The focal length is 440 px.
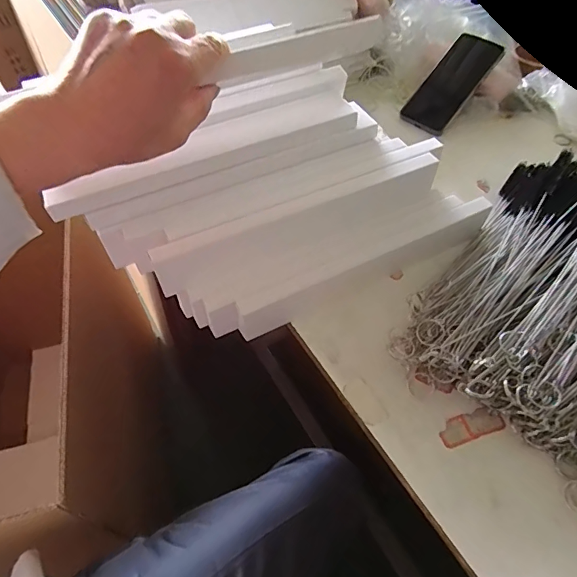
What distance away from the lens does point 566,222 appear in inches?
17.72

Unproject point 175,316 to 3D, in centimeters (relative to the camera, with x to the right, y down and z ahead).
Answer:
(-25.1, 6.3, 97.5)

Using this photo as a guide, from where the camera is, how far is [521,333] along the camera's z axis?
1.283ft

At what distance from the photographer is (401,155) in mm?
464

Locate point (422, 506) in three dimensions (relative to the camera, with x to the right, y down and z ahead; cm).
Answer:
(11.1, 18.2, 36.4)

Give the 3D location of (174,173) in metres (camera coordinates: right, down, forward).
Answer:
(-0.106, -0.107, 0.406)

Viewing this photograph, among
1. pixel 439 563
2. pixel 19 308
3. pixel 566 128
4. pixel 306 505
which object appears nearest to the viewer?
pixel 306 505

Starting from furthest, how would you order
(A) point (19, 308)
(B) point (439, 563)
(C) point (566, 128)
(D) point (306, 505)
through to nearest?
(A) point (19, 308) > (B) point (439, 563) > (C) point (566, 128) > (D) point (306, 505)

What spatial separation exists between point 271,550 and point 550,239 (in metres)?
0.436

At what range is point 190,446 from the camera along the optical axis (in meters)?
0.999

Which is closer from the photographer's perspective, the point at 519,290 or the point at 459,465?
the point at 459,465

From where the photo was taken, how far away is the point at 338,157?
465 mm

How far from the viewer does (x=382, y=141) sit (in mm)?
480

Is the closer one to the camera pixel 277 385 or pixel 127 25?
pixel 127 25

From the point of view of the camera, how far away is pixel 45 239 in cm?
92.3

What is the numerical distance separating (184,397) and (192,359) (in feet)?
0.298

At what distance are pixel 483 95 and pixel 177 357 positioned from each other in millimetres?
784

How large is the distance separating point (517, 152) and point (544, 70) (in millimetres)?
111

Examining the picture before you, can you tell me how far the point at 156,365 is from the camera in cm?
99.4

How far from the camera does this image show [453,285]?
17.41 inches

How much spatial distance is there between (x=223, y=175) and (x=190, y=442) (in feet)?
2.483

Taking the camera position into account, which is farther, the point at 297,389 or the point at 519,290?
the point at 297,389

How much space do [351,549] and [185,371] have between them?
50.5 cm
